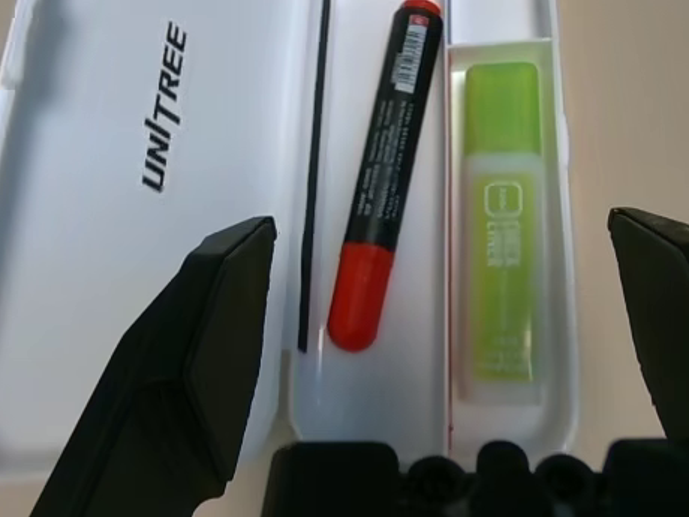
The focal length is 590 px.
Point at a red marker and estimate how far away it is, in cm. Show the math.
Pixel: (381, 179)
Edge pixels: (346, 351), (423, 0)
Size in the image = sqrt((423 - 346)^2 + (351 - 0)^2) = 359 px
Actual size: about 12.5 cm
Distance from the camera = focal length * actual size / size in the image = 590 * 12.5 / 359 = 20.5 cm
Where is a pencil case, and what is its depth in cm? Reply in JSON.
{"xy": [146, 150], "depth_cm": 16.5}
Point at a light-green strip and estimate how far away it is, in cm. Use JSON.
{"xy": [504, 227], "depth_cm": 18.5}
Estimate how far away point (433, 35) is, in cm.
21.0
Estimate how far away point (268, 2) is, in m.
0.210
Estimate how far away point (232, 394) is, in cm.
9.5
